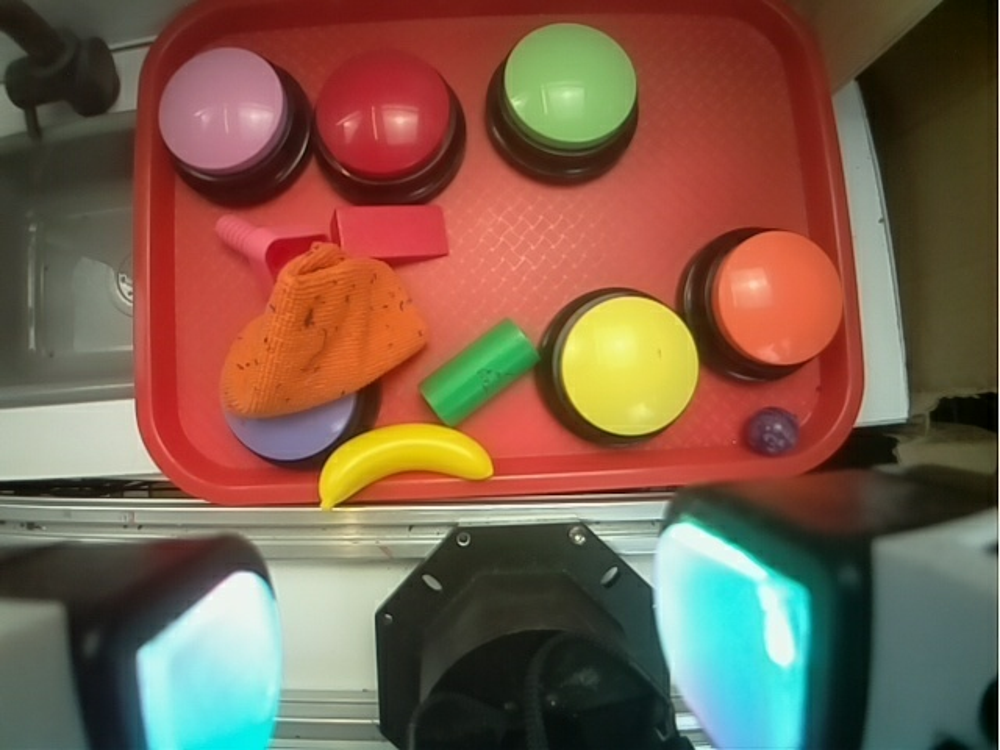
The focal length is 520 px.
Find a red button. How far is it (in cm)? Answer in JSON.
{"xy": [383, 105], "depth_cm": 25.9}
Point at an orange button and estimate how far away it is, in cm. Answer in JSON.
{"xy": [775, 296], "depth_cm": 26.0}
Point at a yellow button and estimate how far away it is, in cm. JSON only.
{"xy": [630, 355], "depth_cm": 25.4}
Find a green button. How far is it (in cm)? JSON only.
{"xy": [567, 77], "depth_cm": 26.4}
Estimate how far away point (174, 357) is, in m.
0.28
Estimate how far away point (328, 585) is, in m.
0.28
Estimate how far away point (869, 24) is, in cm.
26.2
